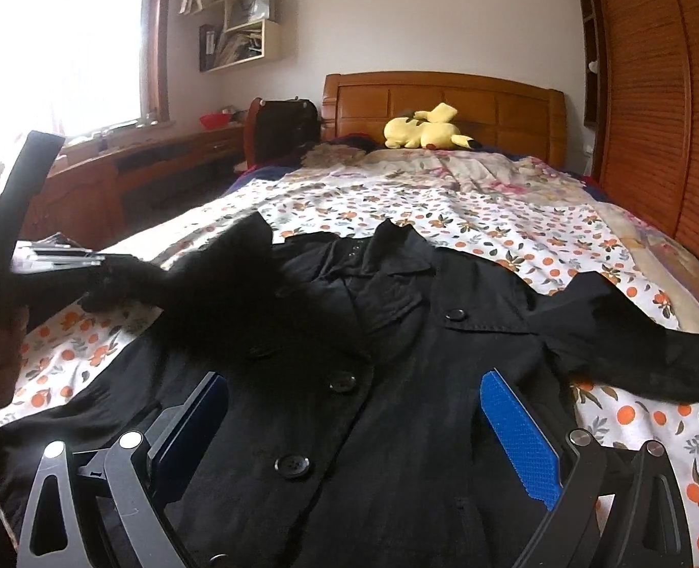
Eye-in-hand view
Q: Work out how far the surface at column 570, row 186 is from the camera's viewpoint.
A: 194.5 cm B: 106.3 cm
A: B
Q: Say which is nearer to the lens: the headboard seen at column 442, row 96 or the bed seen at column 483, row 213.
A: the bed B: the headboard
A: A
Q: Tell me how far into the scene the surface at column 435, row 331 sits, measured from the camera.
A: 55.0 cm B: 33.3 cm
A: B
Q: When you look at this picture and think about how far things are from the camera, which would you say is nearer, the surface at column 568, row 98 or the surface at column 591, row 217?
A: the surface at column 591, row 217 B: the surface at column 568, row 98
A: A
